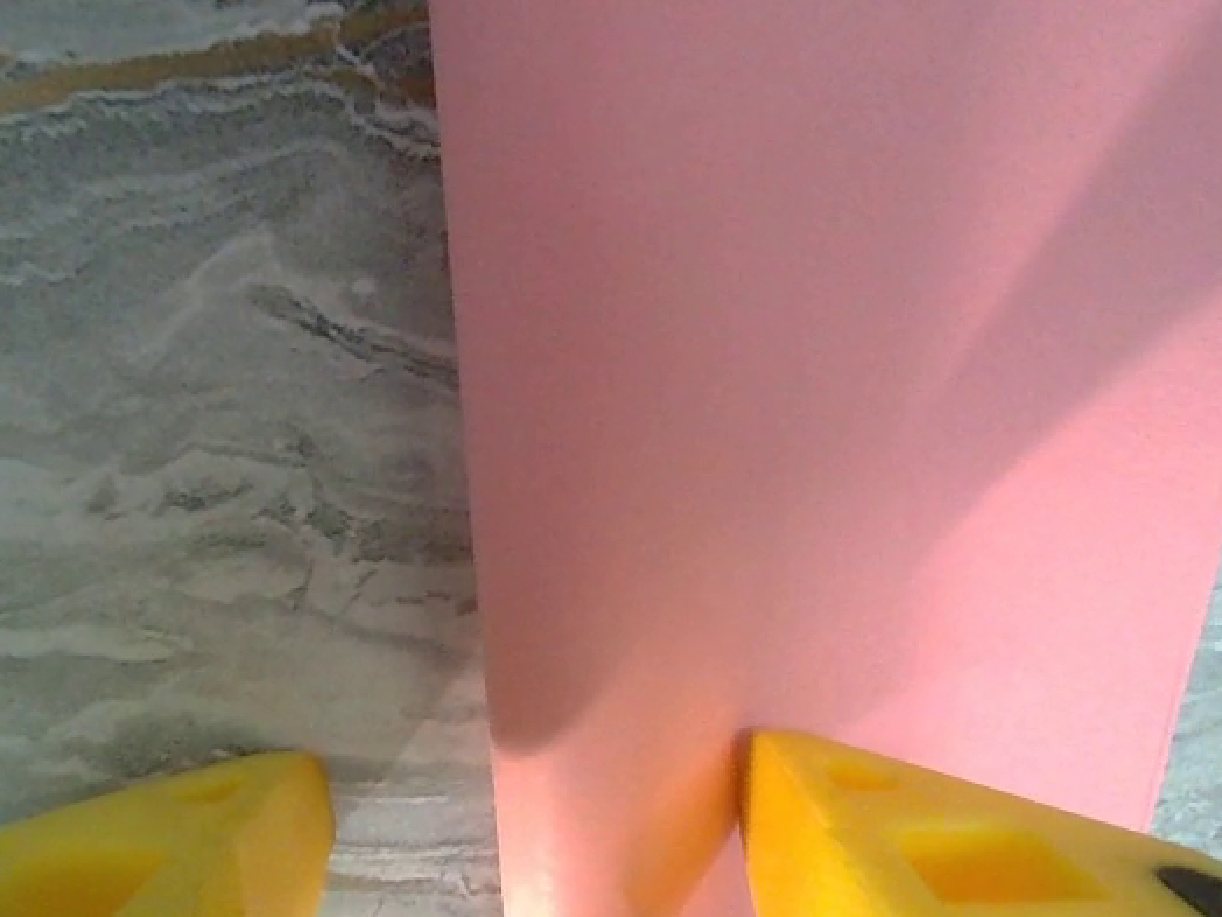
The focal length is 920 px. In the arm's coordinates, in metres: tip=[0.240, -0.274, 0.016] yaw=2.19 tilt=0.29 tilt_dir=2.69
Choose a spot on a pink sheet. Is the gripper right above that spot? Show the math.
Pink sheet: at (847, 180)
Where the gripper would land: (515, 770)
Error right in the picture ≈ 0.032 m
Error up in the picture ≈ 0.058 m
Picture right, in the arm's axes = (cos(yaw), sin(yaw)) = (cos(2.19), sin(2.19)) = (-0.580, 0.814)
Picture up, in the arm's axes = (-sin(yaw), cos(yaw)) = (-0.814, -0.580)
Move = error right × picture right + error up × picture up = 0.032 × (-0.580, 0.814) + 0.058 × (-0.814, -0.580) = (-0.066, -0.008) m
New position = tip + move = (0.240, -0.274) + (-0.066, -0.008) = (0.174, -0.282) m
Length of the move = √((-0.066)² + (-0.008)²) = 0.066 m
Lined up (within 0.02 m)? 0.066 ≥ 0.02, so no
